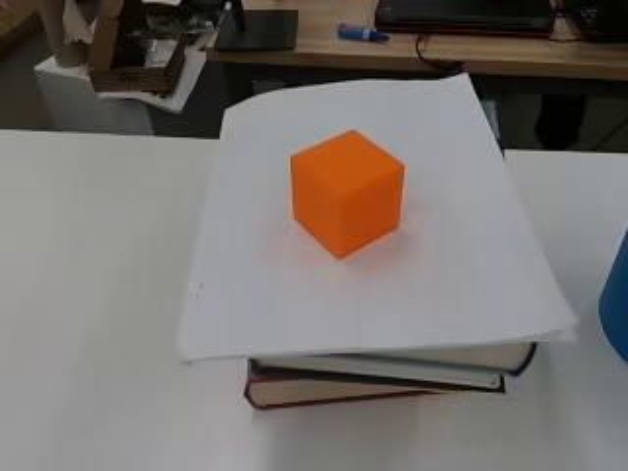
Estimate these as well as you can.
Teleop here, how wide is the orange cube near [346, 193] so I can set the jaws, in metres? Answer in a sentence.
The orange cube near [346, 193] is roughly 0.078 m across.

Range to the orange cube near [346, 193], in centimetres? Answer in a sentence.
The orange cube near [346, 193] appears at a camera distance of 33.7 cm.

